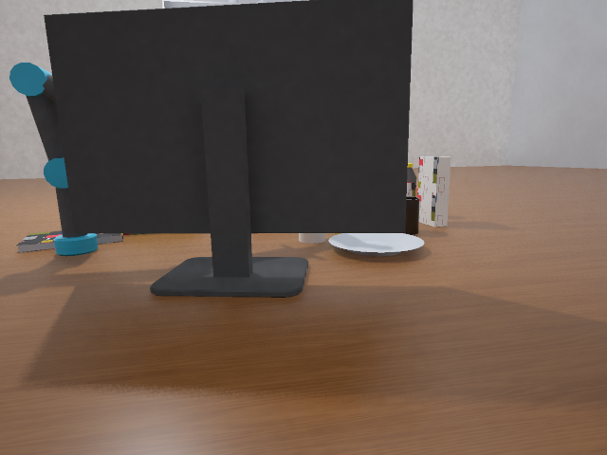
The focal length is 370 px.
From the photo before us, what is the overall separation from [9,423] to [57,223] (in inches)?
39.99

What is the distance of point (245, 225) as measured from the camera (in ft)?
1.762

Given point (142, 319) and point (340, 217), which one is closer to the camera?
point (142, 319)

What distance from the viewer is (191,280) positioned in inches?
21.48

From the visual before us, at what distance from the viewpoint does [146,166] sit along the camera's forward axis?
0.559 metres

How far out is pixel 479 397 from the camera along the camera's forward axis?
0.287m

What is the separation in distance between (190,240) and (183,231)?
0.290 meters

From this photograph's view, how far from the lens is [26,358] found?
1.171ft

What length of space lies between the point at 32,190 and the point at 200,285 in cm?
250.5

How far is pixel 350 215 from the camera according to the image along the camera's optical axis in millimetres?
548

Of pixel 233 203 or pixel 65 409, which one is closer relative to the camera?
pixel 65 409

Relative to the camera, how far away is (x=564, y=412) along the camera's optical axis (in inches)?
10.59

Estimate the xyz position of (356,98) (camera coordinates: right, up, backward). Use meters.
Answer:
(0.074, 0.181, -0.516)

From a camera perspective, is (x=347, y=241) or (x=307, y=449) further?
(x=347, y=241)

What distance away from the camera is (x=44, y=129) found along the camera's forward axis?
27.38 inches

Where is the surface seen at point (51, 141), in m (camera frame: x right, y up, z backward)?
(-0.479, 0.163, -0.702)

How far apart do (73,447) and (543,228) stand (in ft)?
3.273
